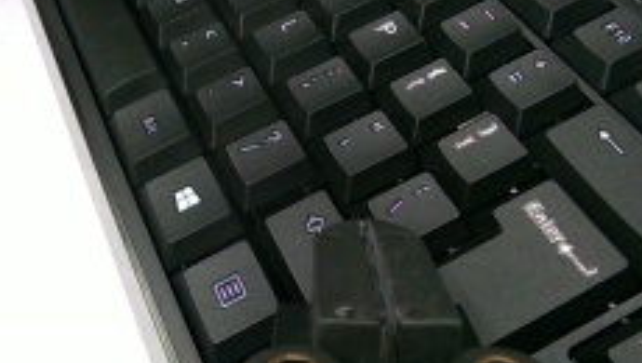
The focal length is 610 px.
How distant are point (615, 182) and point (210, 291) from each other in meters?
0.08

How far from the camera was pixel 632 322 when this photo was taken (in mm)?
104

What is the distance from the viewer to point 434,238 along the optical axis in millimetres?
116

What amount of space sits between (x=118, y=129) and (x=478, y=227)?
8.4 cm

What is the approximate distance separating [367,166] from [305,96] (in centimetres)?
2.4

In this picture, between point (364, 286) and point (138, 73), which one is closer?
point (364, 286)

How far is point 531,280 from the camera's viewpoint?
0.11 meters

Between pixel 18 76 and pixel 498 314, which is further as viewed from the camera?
pixel 18 76

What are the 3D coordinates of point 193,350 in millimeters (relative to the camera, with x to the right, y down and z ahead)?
(-24, 32, 112)

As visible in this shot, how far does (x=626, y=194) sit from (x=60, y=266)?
0.404ft

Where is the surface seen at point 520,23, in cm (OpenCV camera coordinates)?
(4.7, -3.7, 14.7)

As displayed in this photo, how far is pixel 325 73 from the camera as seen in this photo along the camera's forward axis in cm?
14.1

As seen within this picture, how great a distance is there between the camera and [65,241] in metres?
0.15

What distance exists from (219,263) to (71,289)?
0.04m

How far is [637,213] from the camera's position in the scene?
111 millimetres

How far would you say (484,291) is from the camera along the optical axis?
0.354ft

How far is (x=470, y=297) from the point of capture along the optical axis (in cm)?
10.8

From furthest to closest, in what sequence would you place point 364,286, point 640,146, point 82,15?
point 82,15 → point 640,146 → point 364,286

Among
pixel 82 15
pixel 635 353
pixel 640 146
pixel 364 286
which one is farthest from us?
pixel 82 15

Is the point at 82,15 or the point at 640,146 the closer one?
the point at 640,146

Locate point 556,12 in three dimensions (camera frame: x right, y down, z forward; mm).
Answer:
(53, -38, 141)

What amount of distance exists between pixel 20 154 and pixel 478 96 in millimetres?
120

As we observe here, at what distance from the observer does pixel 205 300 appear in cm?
11.4
